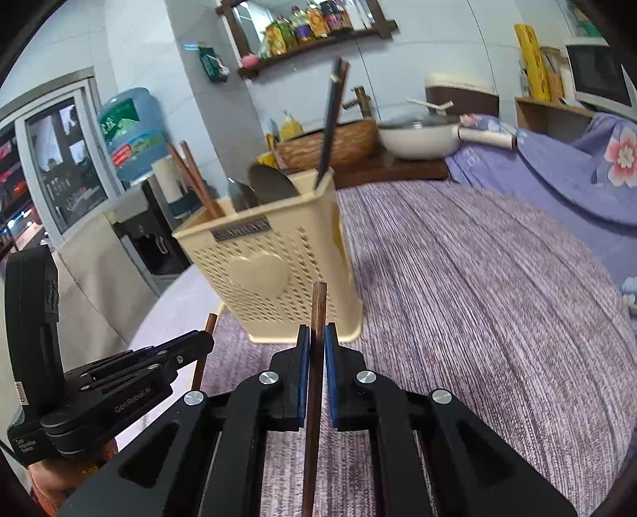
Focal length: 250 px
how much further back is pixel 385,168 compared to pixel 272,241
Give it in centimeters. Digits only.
49.1

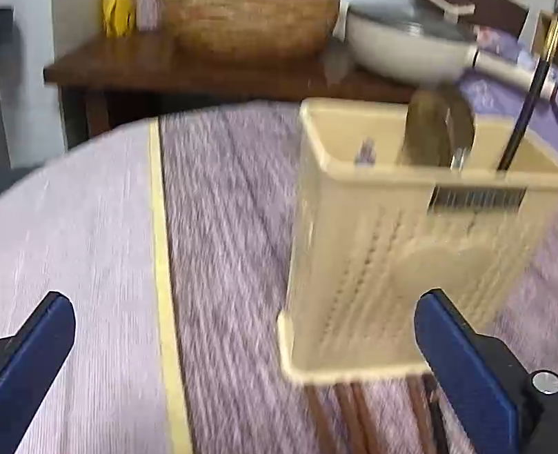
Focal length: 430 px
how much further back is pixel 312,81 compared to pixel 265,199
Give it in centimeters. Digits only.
31.7

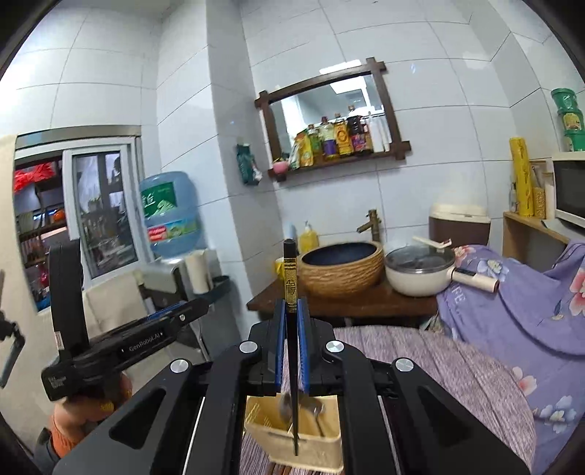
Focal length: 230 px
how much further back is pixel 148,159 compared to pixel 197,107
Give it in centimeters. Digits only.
13.8

